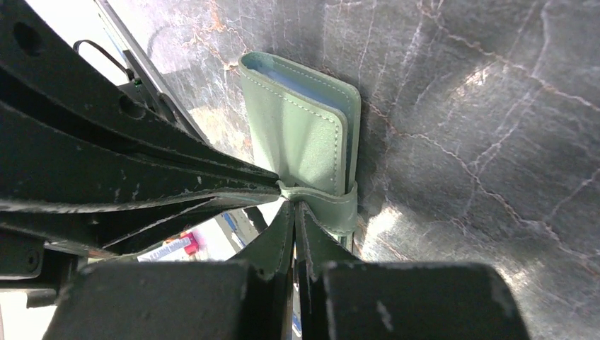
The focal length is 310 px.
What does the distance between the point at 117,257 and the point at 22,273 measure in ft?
0.166

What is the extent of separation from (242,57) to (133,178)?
0.254 ft

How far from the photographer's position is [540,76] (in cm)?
6.6

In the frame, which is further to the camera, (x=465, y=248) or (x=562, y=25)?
(x=465, y=248)

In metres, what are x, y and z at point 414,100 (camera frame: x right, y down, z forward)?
(0.036, -0.022, 0.094)

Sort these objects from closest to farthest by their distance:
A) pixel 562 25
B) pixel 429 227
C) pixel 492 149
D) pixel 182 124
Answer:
pixel 562 25 → pixel 492 149 → pixel 429 227 → pixel 182 124

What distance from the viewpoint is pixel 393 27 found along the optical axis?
0.295ft

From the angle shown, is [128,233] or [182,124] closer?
[128,233]

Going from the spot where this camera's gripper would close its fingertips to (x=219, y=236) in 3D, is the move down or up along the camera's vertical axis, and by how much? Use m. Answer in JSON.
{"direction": "down", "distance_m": 0.076}

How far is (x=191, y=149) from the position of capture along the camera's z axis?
116 mm

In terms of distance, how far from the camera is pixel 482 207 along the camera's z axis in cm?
8.9

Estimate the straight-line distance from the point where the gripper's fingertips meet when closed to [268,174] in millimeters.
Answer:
20

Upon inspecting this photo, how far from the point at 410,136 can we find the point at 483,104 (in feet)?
0.085

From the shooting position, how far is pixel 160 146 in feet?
0.345

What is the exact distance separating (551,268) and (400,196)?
4.8cm

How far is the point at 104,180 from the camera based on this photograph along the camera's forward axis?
85 millimetres

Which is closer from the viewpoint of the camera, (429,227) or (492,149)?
(492,149)

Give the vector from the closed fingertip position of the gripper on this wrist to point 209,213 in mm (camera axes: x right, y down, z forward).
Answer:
(-43, 4, 1)

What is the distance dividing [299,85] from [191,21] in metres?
0.139

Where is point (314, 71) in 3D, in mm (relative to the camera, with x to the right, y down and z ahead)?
(6, -41, 124)

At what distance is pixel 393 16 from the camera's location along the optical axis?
0.291 ft

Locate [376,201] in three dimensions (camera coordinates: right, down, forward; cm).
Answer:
(3.3, 1.3, 12.8)

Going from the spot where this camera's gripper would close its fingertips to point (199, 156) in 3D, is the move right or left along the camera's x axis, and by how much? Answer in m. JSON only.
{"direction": "left", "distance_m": 0.037}

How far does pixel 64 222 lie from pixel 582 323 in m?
0.150

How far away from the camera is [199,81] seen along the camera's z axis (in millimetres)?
259

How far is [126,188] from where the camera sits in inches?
3.59

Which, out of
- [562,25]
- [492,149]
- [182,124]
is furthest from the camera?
[182,124]
